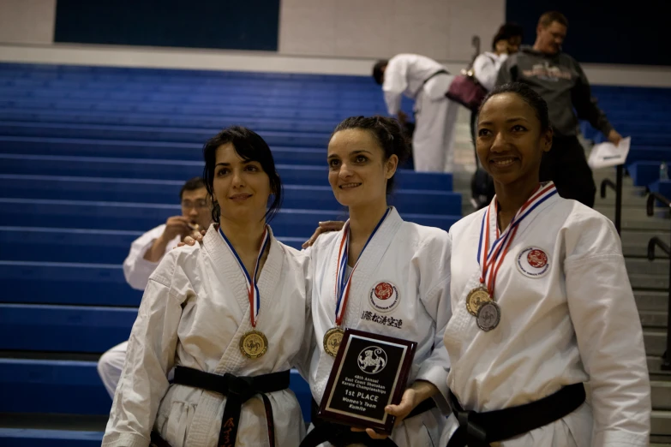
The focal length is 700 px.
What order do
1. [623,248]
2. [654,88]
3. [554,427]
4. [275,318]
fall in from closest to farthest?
[554,427] < [275,318] < [623,248] < [654,88]

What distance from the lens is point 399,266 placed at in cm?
195

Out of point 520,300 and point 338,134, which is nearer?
point 520,300

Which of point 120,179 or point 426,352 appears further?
point 120,179

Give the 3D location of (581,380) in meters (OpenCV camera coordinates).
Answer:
(0.58, 0.37, 1.65)

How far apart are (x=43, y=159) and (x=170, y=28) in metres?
4.95

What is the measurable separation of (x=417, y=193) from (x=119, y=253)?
83.3 inches

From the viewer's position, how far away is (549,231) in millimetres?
1710

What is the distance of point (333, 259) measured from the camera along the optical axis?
6.78 ft

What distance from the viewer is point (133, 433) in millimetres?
1800

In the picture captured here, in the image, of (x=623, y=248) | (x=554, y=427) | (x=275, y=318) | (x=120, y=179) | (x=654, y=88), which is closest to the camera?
(x=554, y=427)

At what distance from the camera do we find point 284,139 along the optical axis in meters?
6.62

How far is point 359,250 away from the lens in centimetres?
205

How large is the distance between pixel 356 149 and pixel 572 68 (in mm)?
2251

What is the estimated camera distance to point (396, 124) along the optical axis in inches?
86.4

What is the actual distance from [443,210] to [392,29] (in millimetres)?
5756

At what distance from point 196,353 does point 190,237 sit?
41 cm

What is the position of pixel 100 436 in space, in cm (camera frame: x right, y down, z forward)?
(-101, 91, 299)

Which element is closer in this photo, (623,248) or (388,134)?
(388,134)

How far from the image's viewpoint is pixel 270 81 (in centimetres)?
959

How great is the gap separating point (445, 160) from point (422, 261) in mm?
4320

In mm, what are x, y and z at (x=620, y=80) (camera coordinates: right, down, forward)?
(4074, -2037, 9961)

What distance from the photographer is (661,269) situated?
4.16 meters
